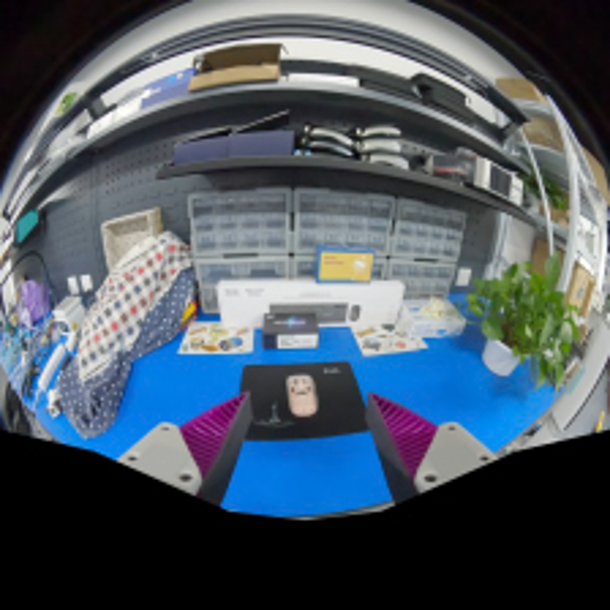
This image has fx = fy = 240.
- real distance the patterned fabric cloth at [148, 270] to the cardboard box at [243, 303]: 29.6 cm
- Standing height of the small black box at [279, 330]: 5.4 cm
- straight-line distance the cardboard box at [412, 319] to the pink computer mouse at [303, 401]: 40.1 cm
